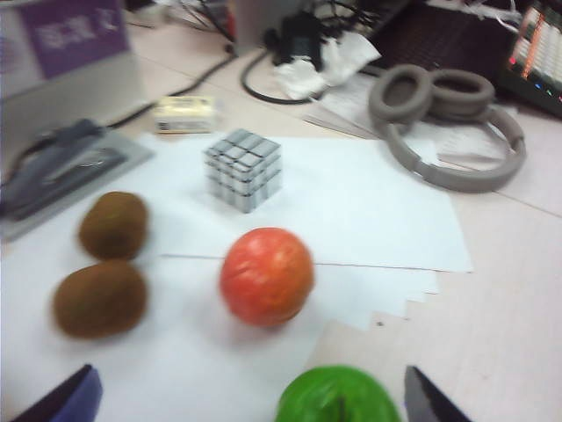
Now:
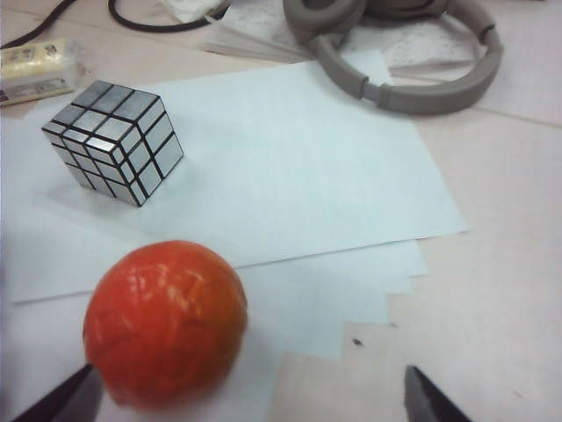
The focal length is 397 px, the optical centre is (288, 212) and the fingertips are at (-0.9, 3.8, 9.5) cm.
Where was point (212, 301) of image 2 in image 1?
[299, 262]
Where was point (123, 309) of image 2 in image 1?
[248, 255]
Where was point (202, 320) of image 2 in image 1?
[291, 271]
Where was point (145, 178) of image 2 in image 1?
[257, 194]
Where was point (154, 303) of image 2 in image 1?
[266, 256]
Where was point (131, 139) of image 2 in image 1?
[259, 167]
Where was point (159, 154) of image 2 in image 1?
[269, 181]
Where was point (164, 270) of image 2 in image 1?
[274, 240]
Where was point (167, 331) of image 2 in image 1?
[271, 271]
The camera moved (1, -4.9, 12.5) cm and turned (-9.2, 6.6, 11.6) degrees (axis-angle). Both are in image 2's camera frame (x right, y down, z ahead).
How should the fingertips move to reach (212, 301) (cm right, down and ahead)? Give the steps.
Match in image 1: (299, 262)
Lens distortion: small
Without the rotation = (299, 262) rotated by (9.2, -6.6, -11.6) degrees = (257, 200)
Shift in y = 200 - 301 = -101 px
Pixels from centre = 200 - 212 = -12 px
Depth = (focal length × move down - pixels from centre × move ahead) / shift = (397 × (-4.9) - (-12) × 12.5) / (-101) = (-1945.3 - (-150)) / (-101) = -1795.3 / (-101) = 17.8 cm
Right of the camera = (x - centre x) × depth / focal length = (212 - 288) × 17.8 / 397 = -3.4 cm
Down from the camera = (y - centre y) × depth / focal length = (301 - 212) × 17.8 / 397 = 4.0 cm
From the fingertips = (right, down, depth) - fingertips = (-3.4, 4.0, 17.8) - (-0.9, 3.8, 9.5) = (-2.5, 0.2, 8.3) cm
If I closed now, would that point be between the fingertips? no
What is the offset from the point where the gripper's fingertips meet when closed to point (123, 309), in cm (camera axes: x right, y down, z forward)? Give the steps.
Match in image 1: (248, 255)
Lens distortion: small
Without the rotation = (248, 255) rotated by (9.2, -6.6, -11.6) degrees = (205, 204)
Shift in y = 204 - 309 = -105 px
Pixels from centre = 204 - 212 = -8 px
Depth = (focal length × move down - pixels from centre × move ahead) / shift = (397 × (-4.9) - (-8) × 12.5) / (-105) = (-1945.3 - (-100)) / (-105) = -1845.3 / (-105) = 17.6 cm
Right of the camera = (x - centre x) × depth / focal length = (123 - 288) × 17.6 / 397 = -7.3 cm
Down from the camera = (y - centre y) × depth / focal length = (309 - 212) × 17.6 / 397 = 4.3 cm
From the fingertips = (right, down, depth) - fingertips = (-7.3, 4.3, 17.6) - (-0.9, 3.8, 9.5) = (-6.4, 0.5, 8.1) cm
If I closed now, would that point be between the fingertips? no
